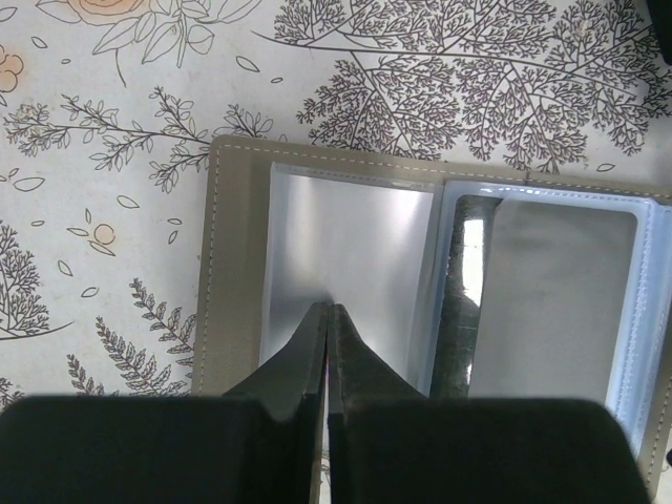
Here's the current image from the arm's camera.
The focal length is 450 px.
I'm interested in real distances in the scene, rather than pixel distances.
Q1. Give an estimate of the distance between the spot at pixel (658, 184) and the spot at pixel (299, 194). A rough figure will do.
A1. about 5 in

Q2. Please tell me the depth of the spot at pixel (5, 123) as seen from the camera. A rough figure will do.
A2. about 6 in

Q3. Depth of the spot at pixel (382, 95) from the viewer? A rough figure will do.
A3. about 6 in

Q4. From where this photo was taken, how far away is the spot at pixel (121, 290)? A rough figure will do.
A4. about 6 in

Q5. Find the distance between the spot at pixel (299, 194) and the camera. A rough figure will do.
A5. about 6 in

